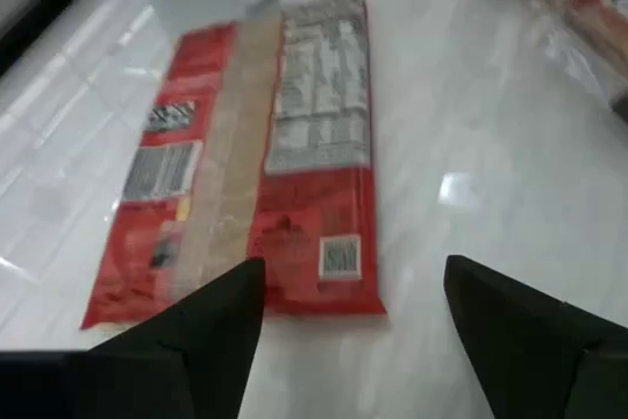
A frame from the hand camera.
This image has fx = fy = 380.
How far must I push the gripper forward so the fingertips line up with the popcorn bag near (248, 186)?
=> About 33mm.
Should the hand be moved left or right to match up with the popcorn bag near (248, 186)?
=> Left.
